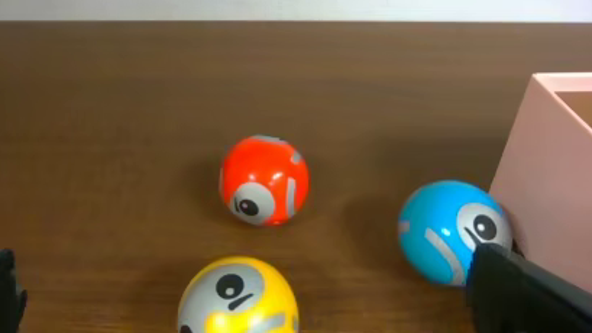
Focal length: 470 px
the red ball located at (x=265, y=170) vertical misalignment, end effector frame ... Down: 3.6 inches
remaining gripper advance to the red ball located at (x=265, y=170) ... 6.8 inches
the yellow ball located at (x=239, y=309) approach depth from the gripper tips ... 2.9 inches
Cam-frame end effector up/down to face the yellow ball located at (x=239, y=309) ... Down
